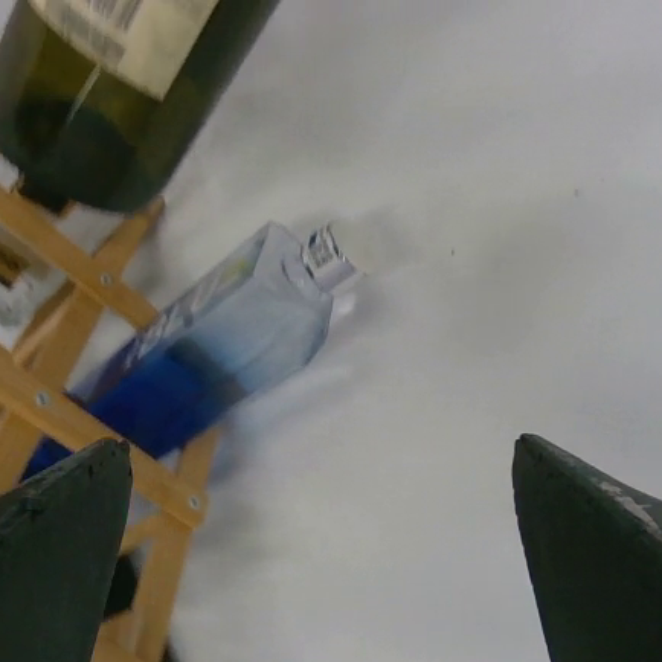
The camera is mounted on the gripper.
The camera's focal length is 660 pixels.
**If the arm must approach the blue bottle near (238, 334) from the side without crossing over the green wine bottle near (113, 69) in the image, should it come from the left or right?**
Right

**Which should a helper touch first if told to work through the objects from right to left in this photo, the green wine bottle near (113, 69) or the blue bottle near (238, 334)?**
The blue bottle

**If the two objects were slid sideways until they lined up along the camera's line of sight, which would be blocked from view, the green wine bottle near (113, 69) or the blue bottle near (238, 334)?**
The blue bottle

**If depth keying removed only the more distant of the green wine bottle near (113, 69) and the blue bottle near (238, 334), would the blue bottle near (238, 334) disappear from the picture?**
Yes

